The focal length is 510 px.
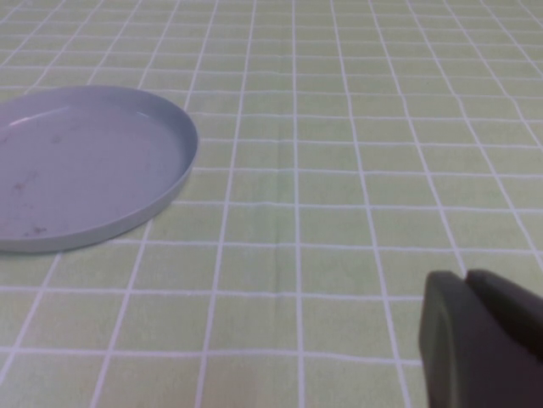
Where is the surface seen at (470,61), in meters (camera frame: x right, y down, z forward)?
(0.228, -0.174, 0.591)

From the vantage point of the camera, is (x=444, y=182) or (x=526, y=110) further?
(x=526, y=110)

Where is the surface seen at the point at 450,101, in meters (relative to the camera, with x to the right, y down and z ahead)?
(0.179, -0.113, 0.515)

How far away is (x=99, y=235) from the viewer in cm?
34.4

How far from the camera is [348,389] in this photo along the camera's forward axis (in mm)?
268

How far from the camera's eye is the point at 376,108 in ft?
1.66

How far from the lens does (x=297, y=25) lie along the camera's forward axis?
677mm

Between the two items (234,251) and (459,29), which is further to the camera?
(459,29)

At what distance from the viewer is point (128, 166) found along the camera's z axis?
0.42 metres

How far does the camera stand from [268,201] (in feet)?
1.27

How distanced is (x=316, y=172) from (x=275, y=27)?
32.8 centimetres

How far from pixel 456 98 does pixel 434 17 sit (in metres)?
0.24

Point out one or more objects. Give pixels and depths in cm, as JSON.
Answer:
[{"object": "round shallow grey-blue plate", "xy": [81, 165], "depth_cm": 42.2}, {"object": "pale green tablecloth", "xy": [356, 170], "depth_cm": 42.2}]

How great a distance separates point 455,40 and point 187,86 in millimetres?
341

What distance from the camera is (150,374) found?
0.27 m

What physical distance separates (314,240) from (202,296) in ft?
0.29

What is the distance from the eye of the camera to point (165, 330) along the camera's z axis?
29.6 centimetres
